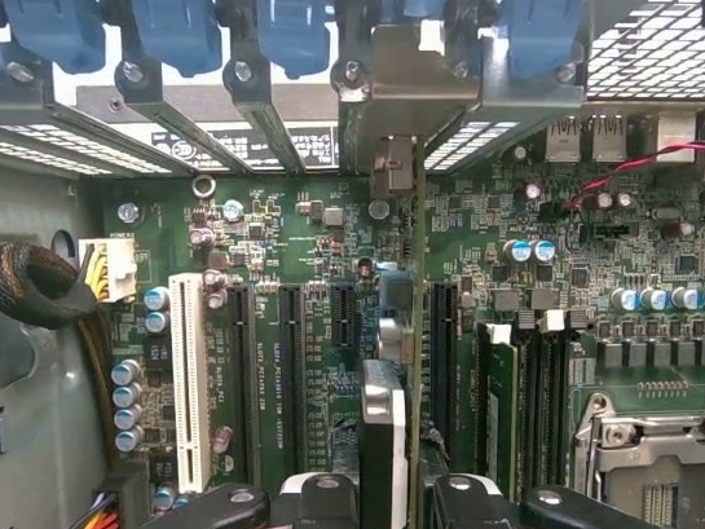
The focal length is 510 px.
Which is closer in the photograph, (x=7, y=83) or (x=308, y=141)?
(x=7, y=83)

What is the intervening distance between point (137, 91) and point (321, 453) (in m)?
0.16

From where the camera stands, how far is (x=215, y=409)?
20.8 centimetres

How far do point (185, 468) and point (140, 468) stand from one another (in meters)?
0.02

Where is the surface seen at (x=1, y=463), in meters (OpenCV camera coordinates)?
(-0.106, 0.060, 0.151)

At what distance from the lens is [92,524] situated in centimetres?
17.7

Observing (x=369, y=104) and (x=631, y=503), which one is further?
(x=631, y=503)

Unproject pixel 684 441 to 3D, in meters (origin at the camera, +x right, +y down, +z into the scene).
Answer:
(0.141, 0.075, 0.209)

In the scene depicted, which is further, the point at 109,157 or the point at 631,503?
the point at 631,503

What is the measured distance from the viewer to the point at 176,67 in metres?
0.09

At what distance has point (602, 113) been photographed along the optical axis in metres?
0.18

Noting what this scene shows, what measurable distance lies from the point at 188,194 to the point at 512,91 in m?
0.14

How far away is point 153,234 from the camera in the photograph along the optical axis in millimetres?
205

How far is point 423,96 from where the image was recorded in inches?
3.88

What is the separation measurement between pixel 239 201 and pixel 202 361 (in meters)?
0.07

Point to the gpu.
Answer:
(382, 421)

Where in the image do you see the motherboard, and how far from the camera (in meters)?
(294, 246), 0.207 meters

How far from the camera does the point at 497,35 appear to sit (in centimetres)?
9.4

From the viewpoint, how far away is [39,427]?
17.0 centimetres
